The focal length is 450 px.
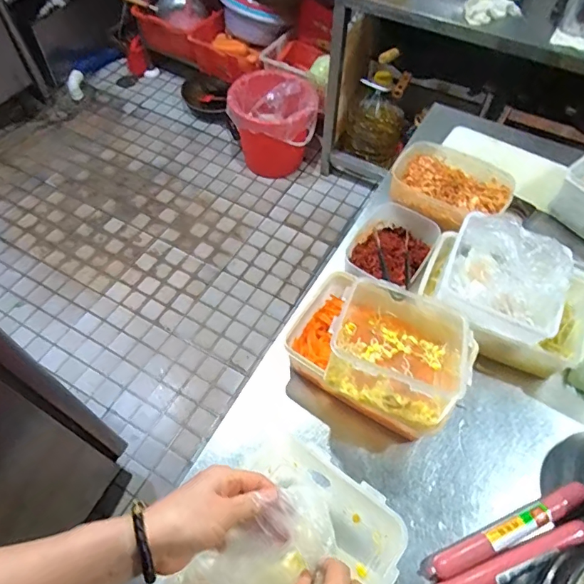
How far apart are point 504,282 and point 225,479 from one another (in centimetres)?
42.7

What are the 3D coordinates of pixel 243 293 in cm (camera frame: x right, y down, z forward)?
(-17.2, 0.6, 161.6)

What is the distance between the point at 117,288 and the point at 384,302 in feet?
4.05

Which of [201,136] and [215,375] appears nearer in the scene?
[215,375]

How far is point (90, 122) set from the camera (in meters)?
2.05

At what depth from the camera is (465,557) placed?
498 millimetres

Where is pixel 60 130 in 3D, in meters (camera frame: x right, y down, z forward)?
(-1.025, -0.716, 2.009)

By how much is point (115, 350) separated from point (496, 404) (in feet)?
3.97

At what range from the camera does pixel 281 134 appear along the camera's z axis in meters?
1.67

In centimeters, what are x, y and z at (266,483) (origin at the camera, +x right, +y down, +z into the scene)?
(-2.3, 16.8, 39.8)

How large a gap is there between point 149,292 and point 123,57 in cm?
140.1

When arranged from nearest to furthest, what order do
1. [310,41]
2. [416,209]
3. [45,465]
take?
[416,209], [45,465], [310,41]

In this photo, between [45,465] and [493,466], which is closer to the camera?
[493,466]

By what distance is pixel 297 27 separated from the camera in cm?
173.7

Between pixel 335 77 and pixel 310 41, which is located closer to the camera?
pixel 335 77

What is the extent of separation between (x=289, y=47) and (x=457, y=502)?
1.78m

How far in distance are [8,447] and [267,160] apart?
53.55 inches

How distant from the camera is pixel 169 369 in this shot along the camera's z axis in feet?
4.72

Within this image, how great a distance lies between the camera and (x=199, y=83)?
80.39 inches

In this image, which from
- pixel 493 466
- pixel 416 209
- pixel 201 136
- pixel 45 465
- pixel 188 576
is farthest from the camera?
pixel 201 136

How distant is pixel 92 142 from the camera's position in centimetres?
202.1

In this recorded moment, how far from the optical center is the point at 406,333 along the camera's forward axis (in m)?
0.61

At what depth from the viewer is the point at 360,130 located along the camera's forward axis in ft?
5.78
